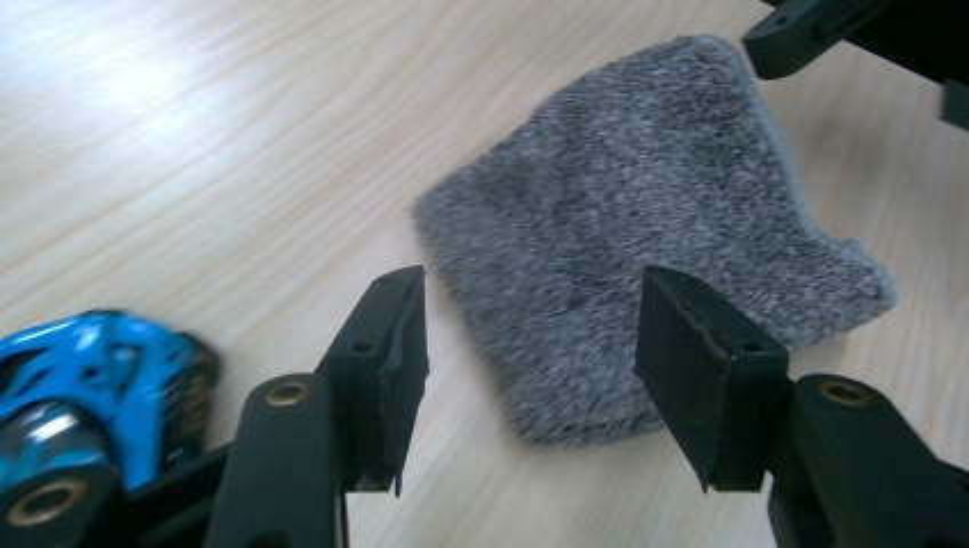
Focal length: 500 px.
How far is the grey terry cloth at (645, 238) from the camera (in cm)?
17.6
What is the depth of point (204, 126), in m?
0.219
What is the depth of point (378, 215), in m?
0.207
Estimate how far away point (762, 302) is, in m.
0.164
